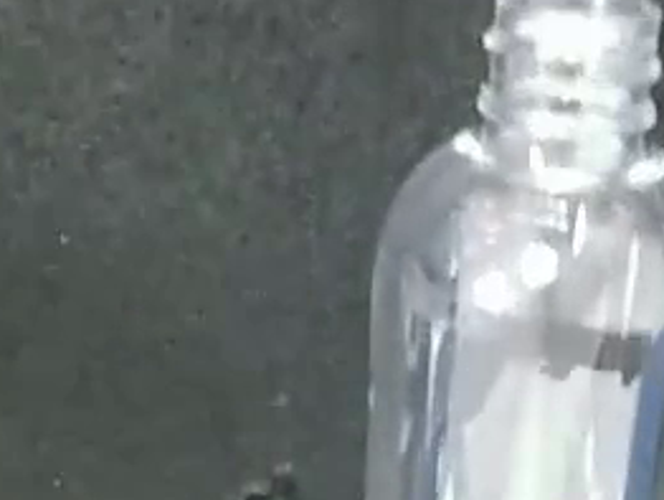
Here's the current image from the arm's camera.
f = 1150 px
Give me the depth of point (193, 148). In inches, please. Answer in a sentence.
The camera is separated from point (193, 148) by 6.3 inches.
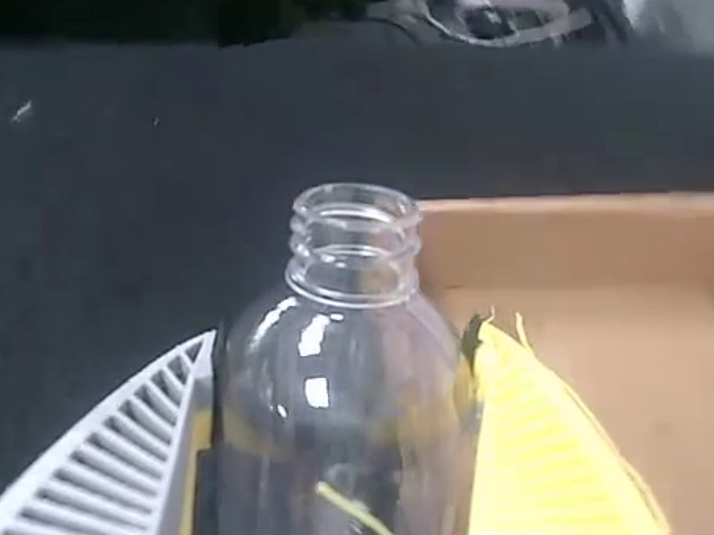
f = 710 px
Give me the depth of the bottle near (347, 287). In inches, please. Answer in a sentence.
The camera is separated from the bottle near (347, 287) by 4.4 inches.
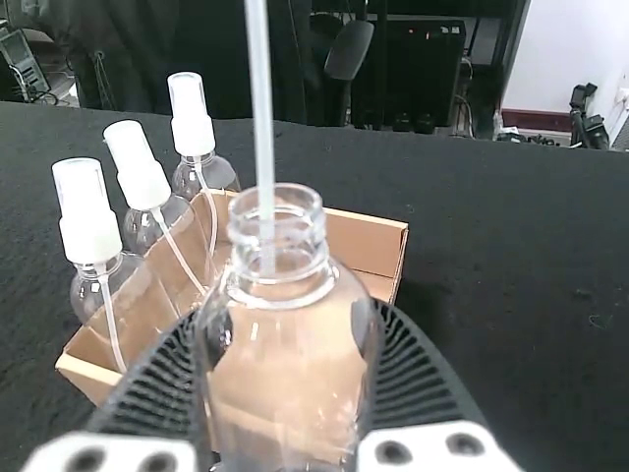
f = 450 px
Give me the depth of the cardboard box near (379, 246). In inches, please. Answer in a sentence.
The camera is separated from the cardboard box near (379, 246) by 11.2 inches.
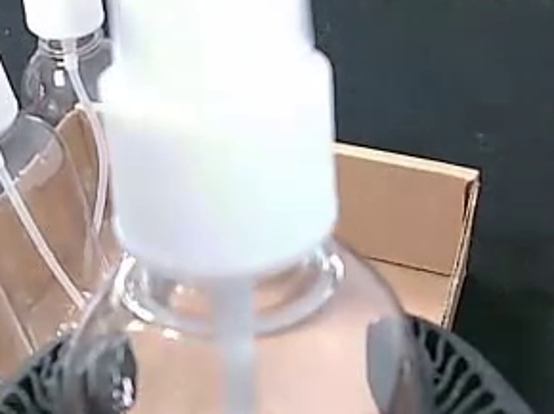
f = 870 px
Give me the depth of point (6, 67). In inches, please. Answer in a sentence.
The camera is separated from point (6, 67) by 15.1 inches.
